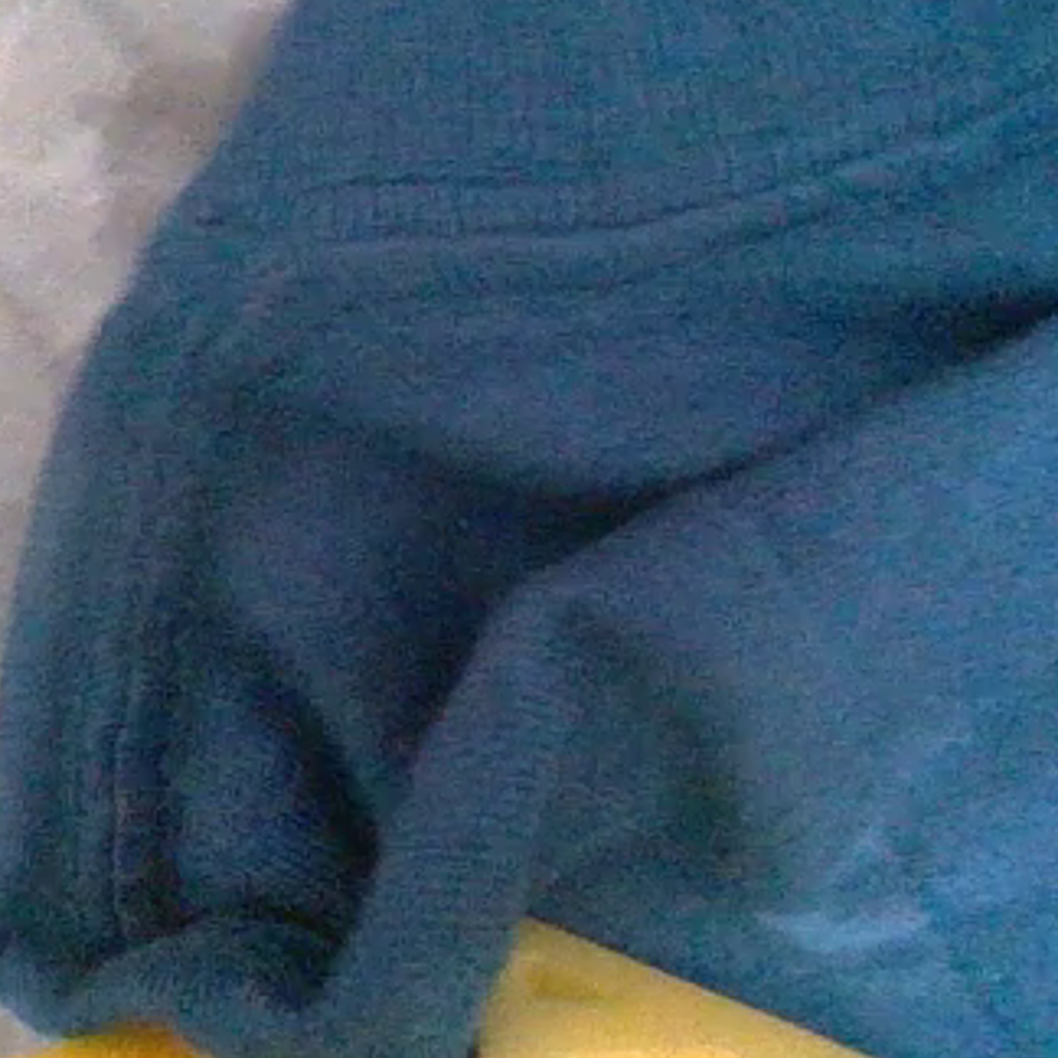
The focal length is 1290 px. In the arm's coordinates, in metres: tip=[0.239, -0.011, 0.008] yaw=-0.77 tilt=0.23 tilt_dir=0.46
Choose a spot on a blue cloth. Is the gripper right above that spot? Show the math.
Blue cloth: at (739, 462)
Where the gripper would land: (389, 991)
Offset right in the picture ≈ 0.025 m
Offset up in the picture ≈ 0.039 m
Picture right, in the arm's axes = (cos(yaw), sin(yaw)) = (cos(-0.77), sin(-0.77)) = (0.718, -0.696)
Picture up, in the arm's axes = (-sin(yaw), cos(yaw)) = (0.696, 0.718)
Move = offset right * picture right + offset up * picture up = 0.025 * (0.718, -0.696) + 0.039 * (0.696, 0.718) = (0.045, 0.011) m
Goal = tip + move = (0.239, -0.011) + (0.045, 0.011) = (0.284, 0.000) m
Distance to move = sqrt(0.045^2 + 0.011^2) = 0.046 m
Lined up (within 0.02 m)? 0.046 >= 0.02, so no
